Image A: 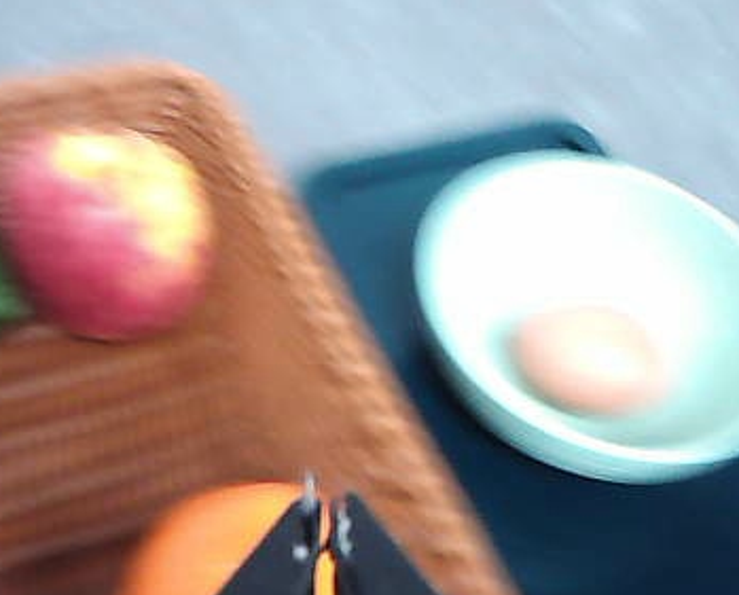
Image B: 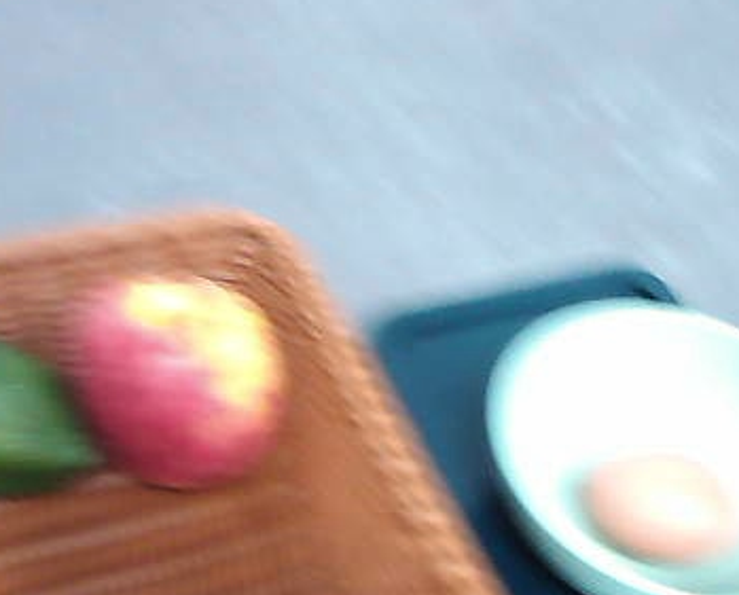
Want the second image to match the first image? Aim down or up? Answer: Down
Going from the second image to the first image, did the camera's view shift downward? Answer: Yes
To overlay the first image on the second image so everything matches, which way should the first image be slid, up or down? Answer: Down
